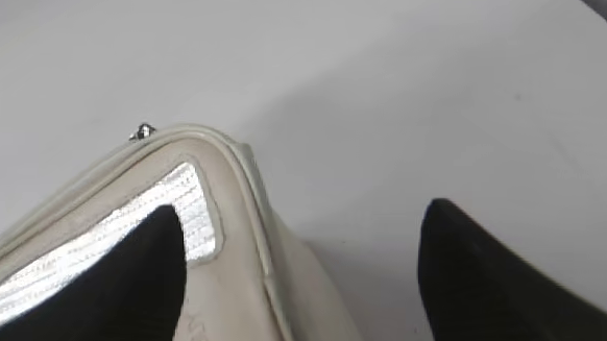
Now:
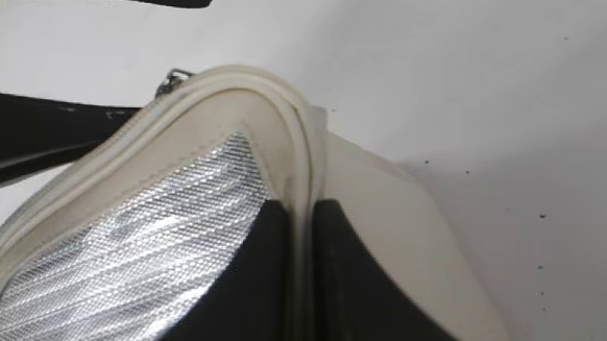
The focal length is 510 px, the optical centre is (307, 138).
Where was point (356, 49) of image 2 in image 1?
[291, 134]
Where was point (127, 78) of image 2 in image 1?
[77, 127]
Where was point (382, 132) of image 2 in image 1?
[303, 201]
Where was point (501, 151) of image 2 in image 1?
[390, 226]
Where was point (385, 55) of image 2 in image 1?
[313, 143]
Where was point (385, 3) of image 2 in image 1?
[318, 105]
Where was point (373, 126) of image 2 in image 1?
[297, 195]
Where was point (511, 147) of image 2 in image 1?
[398, 223]
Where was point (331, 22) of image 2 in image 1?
[274, 111]
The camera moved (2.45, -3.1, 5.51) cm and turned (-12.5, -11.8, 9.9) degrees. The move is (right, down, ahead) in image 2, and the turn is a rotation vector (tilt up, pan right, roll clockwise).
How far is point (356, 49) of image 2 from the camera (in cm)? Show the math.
Same point in image 1: (291, 134)
Lens distortion: small
With the camera's turn undone = (291, 134) rotated by (12.5, 11.8, -9.9) degrees = (387, 14)
Disparity in y = 14 - 49 = -35 px
Pixels from centre = 14 - 138 = -124 px
Depth = (focal length · move down - pixels from centre · move ahead) / disparity = (510 · (-3.1) - (-124) · 5.51) / (-35) = (-1581 - (-683.24)) / (-35) = -897.76 / (-35) = 25.7 cm
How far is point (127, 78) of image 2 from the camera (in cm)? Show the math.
Same point in image 1: (77, 127)
Lens distortion: small
With the camera's turn undone = (77, 127) rotated by (12.5, 11.8, -9.9) degrees = (183, 48)
Disparity in x = 183 - 127 = 56 px
Pixels from centre = 183 - 307 = -124 px
Depth = (focal length · move right - pixels from centre · move ahead) / disparity = (510 · 2.45 - (-124) · 5.51) / 56 = (1249.5 - (-683.24)) / 56 = 1932.74 / 56 = 34.5 cm
